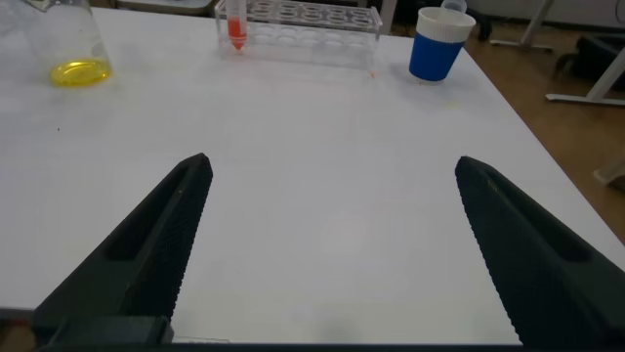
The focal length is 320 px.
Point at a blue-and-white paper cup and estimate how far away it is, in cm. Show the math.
Location: (441, 37)
Edges: (414, 39), (459, 51)
Size in pixels = sqrt((459 - 414)**2 + (51 - 39)**2) = 47 px
Actual size ~ 6.5 cm
Distance = focal length * actual size / size in pixels = 320 * 6.5 / 47 = 44.3 cm
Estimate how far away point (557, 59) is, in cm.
259.6
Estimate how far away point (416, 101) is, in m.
0.452
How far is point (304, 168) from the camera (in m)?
0.333
